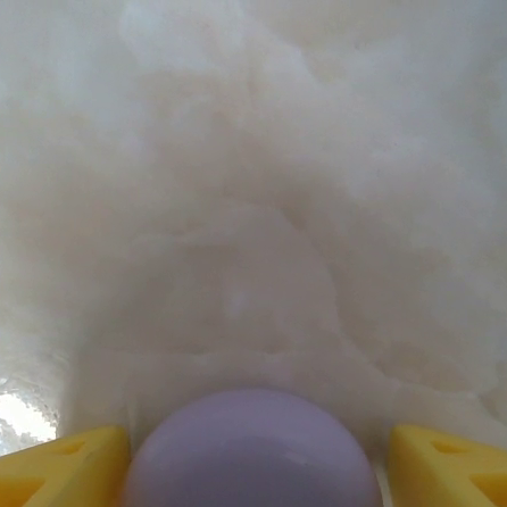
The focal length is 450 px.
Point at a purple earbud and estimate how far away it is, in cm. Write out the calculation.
Position in the image: (247, 466)
Opposite edges: (131, 467), (371, 467)
Apparent span = 371 - 131 = 240 px
Actual span ≈ 4.3 cm
Distance from the camera = focal length · actual span / apparent span = 450 · 4.3 / 240 = 8.1 cm
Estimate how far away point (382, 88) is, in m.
0.084
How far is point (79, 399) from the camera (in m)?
0.092
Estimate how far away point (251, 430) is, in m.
0.076
